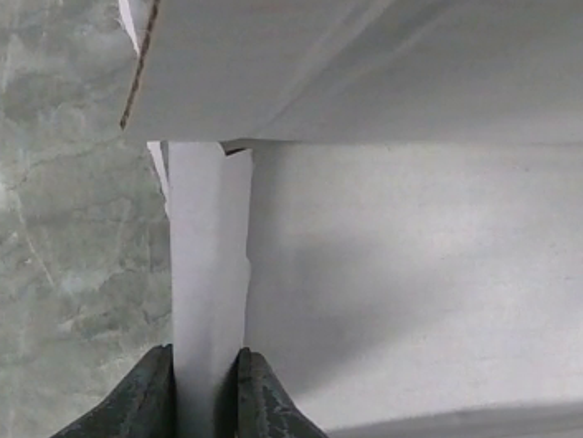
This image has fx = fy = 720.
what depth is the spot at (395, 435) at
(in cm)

Approximately 17.3 centimeters.

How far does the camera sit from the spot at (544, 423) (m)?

The camera is 0.185 meters from the spot at (544, 423).

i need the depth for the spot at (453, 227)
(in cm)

It's 16.1 centimeters away.

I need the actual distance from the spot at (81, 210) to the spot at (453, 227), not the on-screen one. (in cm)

Roughly 8.2 centimeters in a straight line.

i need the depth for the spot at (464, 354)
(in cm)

Depth: 17.2 centimeters.

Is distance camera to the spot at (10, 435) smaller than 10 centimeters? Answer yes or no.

No.

